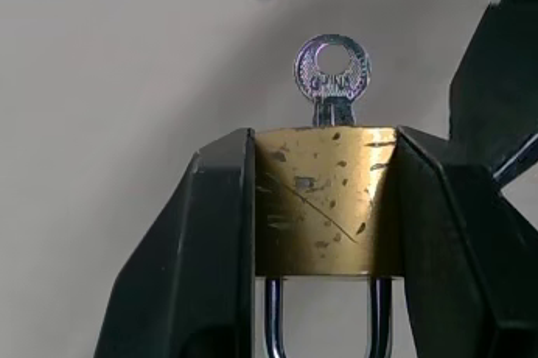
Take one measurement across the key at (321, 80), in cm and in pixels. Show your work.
Physical size ≈ 1.4 cm
Edges: (296, 80), (369, 80)
Size in the image = 369 - 296 = 73 px
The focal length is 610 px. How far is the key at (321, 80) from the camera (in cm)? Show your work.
Depth = focal length * physical size / size in the image = 610 * 1.4 / 73 = 11.7 cm
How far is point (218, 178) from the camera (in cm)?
8.3
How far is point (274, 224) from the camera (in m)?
0.095
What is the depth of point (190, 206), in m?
0.077
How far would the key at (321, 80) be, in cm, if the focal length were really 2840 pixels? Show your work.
Depth = focal length * physical size / size in the image = 2840 * 1.4 / 73 = 54.5 cm
